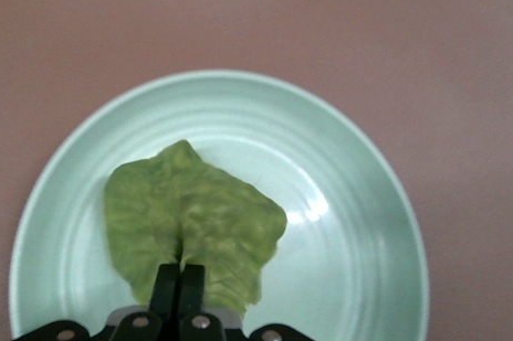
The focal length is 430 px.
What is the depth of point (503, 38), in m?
0.305
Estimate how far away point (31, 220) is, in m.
0.189
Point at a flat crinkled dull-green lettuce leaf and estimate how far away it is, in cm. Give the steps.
Pixel: (188, 227)
Endpoints: (105, 183), (261, 289)
Apparent size = √((261 − 105)² + (289 − 183)²) = 189 px
True size ≈ 8.5 cm
Distance from the camera = focal length × true size ÷ apparent size = 430 × 8.5 ÷ 189 = 19.3 cm
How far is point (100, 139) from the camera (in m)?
0.211
